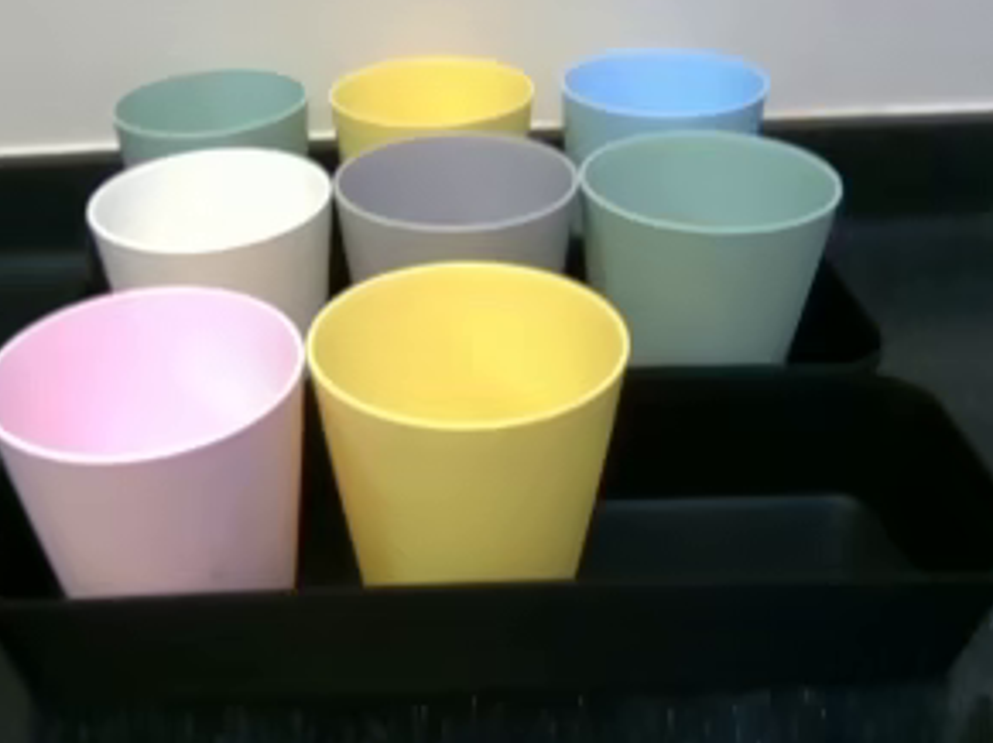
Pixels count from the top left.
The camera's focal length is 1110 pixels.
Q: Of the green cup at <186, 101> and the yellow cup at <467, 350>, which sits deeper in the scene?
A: The green cup
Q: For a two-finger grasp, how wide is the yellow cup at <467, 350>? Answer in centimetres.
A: 6.4 cm
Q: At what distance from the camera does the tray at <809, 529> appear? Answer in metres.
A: 0.329 m
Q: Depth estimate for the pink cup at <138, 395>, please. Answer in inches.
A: 11.5 in
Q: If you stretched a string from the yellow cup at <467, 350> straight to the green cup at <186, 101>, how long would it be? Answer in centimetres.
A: 21.3 cm
